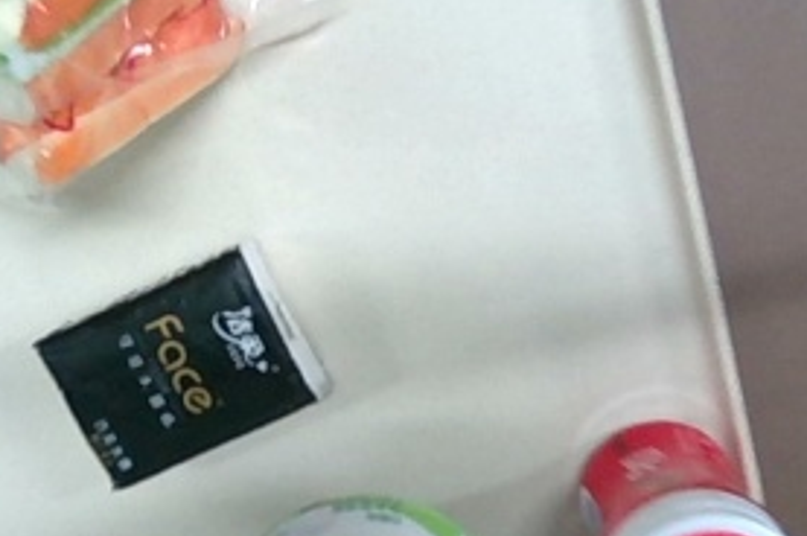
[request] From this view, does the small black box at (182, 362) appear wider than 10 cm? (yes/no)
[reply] No
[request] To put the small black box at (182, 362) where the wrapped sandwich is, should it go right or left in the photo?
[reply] left
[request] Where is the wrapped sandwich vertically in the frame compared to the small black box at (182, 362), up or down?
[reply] up
